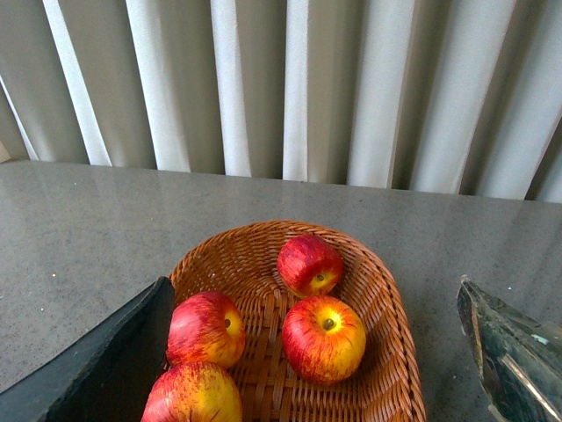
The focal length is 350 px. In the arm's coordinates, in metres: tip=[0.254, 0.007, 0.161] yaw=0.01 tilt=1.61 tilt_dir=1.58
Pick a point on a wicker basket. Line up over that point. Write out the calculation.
Wicker basket: pixel (233, 263)
Where the gripper would land: below the image
Offset right in the image ≈ -0.059 m
Offset up in the image ≈ 0.273 m
Image right, in the arm's axes = (cos(yaw), sin(yaw)) = (cos(0.01), sin(0.01)) = (1.000, 0.010)
Image up, in the arm's axes = (-sin(yaw), cos(yaw)) = (-0.010, 1.000)
Move = offset right * image right + offset up * image up = -0.059 * (1.000, 0.010) + 0.273 * (-0.010, 1.000) = (-0.062, 0.272) m
Target = tip + move = (0.254, 0.007) + (-0.062, 0.272) = (0.192, 0.279) m
Distance to move = sqrt((-0.062)^2 + 0.272^2) = 0.279 m
Lined up already (within 0.02 m)? 0.279 >= 0.02, so no
